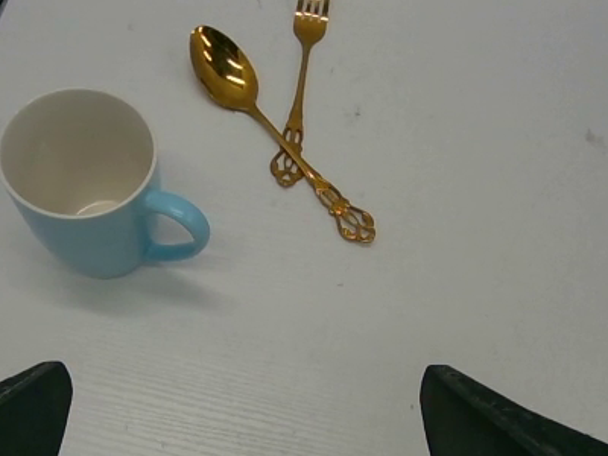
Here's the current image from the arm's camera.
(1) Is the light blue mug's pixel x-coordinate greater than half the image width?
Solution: no
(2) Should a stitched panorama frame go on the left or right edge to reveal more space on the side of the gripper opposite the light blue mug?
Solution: right
